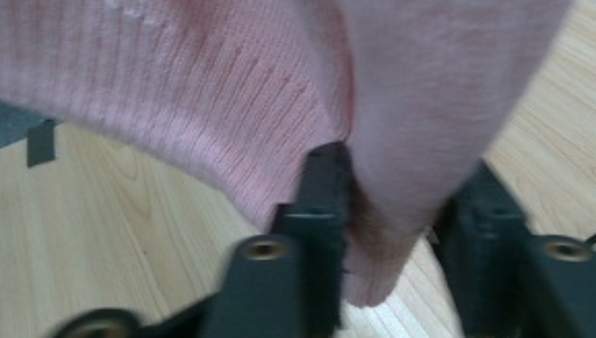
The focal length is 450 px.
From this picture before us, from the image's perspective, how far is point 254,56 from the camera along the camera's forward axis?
0.438 feet

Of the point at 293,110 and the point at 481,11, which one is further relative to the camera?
the point at 293,110

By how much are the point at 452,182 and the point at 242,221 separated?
0.247 metres

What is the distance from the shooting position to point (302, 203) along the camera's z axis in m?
0.083

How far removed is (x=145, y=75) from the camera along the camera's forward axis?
5.91 inches

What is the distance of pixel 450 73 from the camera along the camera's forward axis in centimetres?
6.7

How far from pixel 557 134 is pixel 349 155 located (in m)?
0.292

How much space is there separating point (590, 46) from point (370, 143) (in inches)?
15.84

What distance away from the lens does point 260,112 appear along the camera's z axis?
143 mm

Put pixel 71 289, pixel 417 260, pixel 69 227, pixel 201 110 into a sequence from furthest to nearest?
pixel 69 227 → pixel 71 289 → pixel 417 260 → pixel 201 110

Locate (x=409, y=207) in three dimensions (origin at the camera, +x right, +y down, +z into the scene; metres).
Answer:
(0.023, 0.008, 0.091)

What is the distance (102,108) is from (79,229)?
0.666ft

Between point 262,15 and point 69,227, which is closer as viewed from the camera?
point 262,15

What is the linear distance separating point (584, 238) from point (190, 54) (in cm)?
26.3

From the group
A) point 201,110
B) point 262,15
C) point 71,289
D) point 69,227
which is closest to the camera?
point 262,15

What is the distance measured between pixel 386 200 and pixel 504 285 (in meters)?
0.029

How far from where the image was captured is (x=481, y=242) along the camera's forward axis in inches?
2.81

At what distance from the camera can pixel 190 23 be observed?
139mm

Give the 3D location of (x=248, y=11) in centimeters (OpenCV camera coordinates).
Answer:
(-1.3, -4.4, 12.5)

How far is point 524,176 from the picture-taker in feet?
1.001

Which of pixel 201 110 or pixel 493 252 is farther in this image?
pixel 201 110

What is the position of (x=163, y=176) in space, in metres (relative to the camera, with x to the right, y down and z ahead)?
(-0.100, 0.005, 0.354)

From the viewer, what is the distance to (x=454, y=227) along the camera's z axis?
3.19 inches
